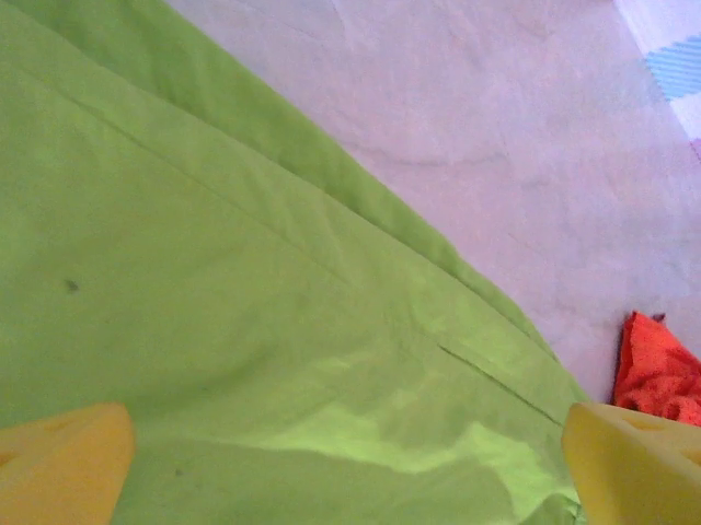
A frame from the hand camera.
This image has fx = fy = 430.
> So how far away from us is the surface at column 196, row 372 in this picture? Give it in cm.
About 17.6 cm from the camera.
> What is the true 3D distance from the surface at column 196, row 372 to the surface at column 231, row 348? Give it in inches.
0.7 in
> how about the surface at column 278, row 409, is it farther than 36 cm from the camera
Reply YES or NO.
NO
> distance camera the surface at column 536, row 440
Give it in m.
That's 0.292 m.
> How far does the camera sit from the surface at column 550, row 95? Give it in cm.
38.3 cm from the camera.
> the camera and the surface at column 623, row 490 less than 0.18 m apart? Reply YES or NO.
YES
